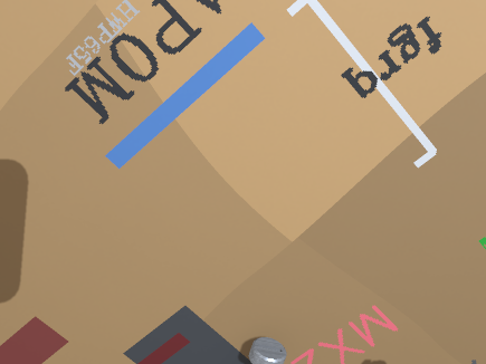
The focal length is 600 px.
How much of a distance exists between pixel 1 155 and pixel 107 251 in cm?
2.7

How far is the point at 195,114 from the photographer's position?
10.8 centimetres

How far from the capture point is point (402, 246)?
4.80 inches

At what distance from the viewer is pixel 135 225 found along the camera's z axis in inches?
4.61

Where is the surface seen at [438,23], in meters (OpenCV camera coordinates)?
(0.034, -0.027, 0.103)

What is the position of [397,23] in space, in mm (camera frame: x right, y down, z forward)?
(27, -27, 103)

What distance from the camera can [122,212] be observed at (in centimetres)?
11.6

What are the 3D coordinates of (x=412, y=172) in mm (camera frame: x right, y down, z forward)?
(33, -2, 115)

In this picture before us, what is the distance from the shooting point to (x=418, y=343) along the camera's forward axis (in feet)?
0.436

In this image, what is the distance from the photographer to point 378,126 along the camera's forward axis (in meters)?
0.111

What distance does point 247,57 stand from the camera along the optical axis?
0.342ft

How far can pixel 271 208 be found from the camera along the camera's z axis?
0.117m

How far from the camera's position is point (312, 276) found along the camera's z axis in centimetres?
12.4
